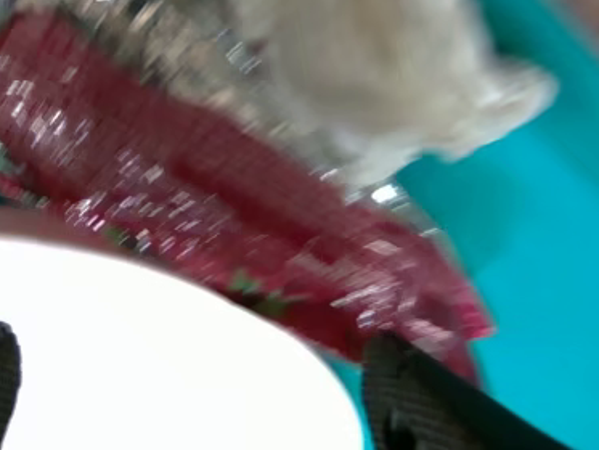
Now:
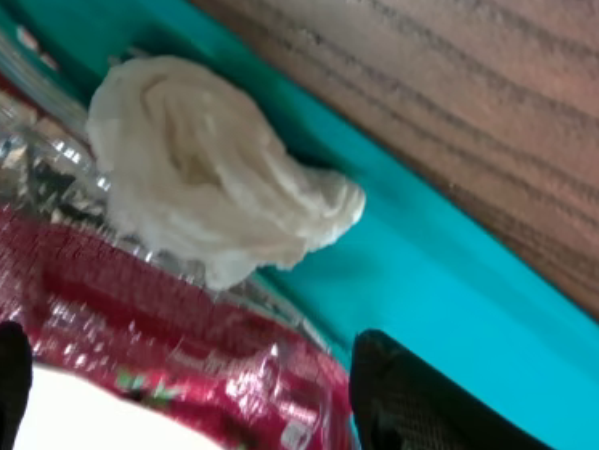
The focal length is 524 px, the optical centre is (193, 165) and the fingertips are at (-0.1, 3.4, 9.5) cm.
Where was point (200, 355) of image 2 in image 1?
[328, 261]
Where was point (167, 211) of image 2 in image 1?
[320, 84]
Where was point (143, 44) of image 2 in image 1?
out of view
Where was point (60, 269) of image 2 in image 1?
[185, 154]
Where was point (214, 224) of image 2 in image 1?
[373, 104]
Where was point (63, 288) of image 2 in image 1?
[186, 176]
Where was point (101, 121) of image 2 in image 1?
out of view
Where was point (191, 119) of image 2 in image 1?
out of view
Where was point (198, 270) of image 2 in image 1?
[344, 160]
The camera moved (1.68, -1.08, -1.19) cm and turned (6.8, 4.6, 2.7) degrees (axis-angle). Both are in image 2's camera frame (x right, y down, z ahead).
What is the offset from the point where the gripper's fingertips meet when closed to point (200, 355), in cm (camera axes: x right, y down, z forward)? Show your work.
Same point in image 1: (328, 261)
Lens distortion: small
Without the rotation = (328, 261) rotated by (-6.8, -4.6, -2.7) degrees = (293, 319)
Shift in x = 293 − 200 = 93 px
Pixels from centre = 293 − 193 = 100 px
Depth = (focal length × move right − pixels from centre × move ahead) ÷ shift = (524 × 1.68 − 100 × (-1.19)) ÷ 93 = (880.32 − (-119)) ÷ 93 = 999.32 ÷ 93 = 10.7 cm
Right of the camera = (x − centre x) × depth ÷ focal length = (200 − 193) × 10.7 ÷ 524 = 0.1 cm
Down from the camera = (y − centre y) × depth ÷ focal length = (355 − 165) × 10.7 ÷ 524 = 3.9 cm
Offset = (right, down, depth) − fingertips = (0.1, 3.9, 10.7) − (-0.1, 3.4, 9.5) = (0.2, 0.5, 1.2) cm
Is that point where the fingertips would close? maybe
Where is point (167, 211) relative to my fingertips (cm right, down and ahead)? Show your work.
Same point in image 1: (320, 84)
Lens distortion: small
Without the rotation = (320, 84) rotated by (-6.8, -4.6, -2.7) degrees = (273, 143)
Shift in x = 273 − 167 = 106 px
Pixels from centre = 273 − 193 = 80 px
Depth = (focal length × move right − pixels from centre × move ahead) ÷ shift = (524 × 1.68 − 80 × (-1.19)) ÷ 106 = (880.32 − (-95.2)) ÷ 106 = 975.52 ÷ 106 = 9.2 cm
Right of the camera = (x − centre x) × depth ÷ focal length = (167 − 193) × 9.2 ÷ 524 = -0.5 cm
Down from the camera = (y − centre y) × depth ÷ focal length = (211 − 165) × 9.2 ÷ 524 = 0.8 cm
Offset = (right, down, depth) − fingertips = (-0.5, 0.8, 9.2) − (-0.1, 3.4, 9.5) = (-0.4, -2.6, -0.3) cm
Is that point where the fingertips would close? no
